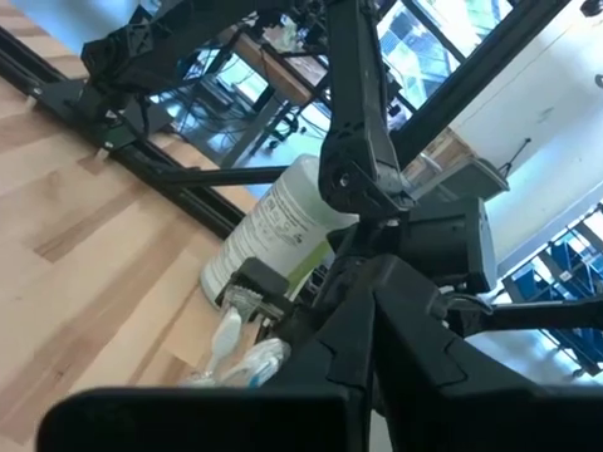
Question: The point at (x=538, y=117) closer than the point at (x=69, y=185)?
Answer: No.

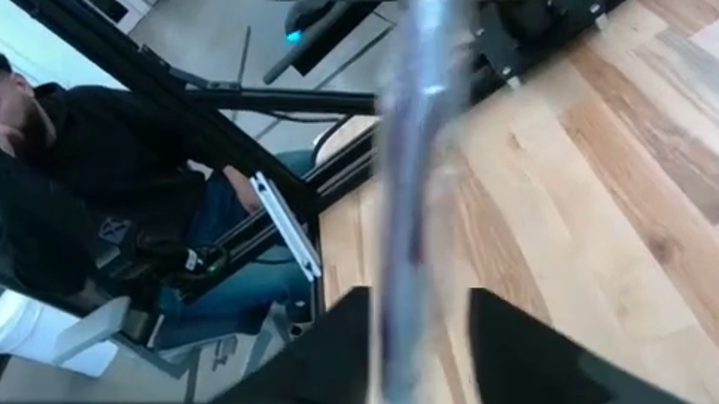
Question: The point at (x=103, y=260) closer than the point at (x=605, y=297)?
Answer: No.

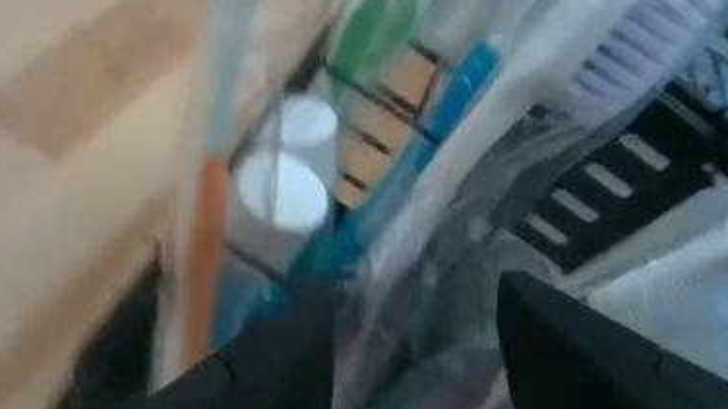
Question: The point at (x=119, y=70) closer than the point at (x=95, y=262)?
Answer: No.

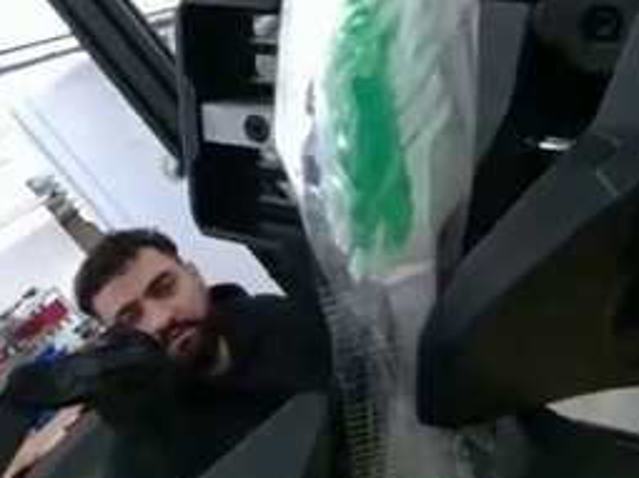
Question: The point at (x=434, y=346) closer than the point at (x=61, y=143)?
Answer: Yes.

